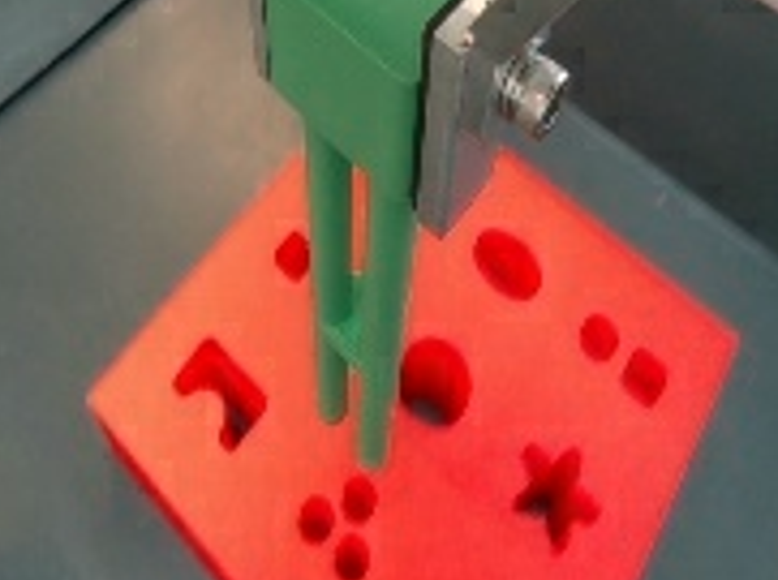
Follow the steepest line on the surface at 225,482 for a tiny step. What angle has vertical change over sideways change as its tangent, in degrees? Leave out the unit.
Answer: 0
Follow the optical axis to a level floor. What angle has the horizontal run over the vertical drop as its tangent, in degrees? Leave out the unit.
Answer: 31
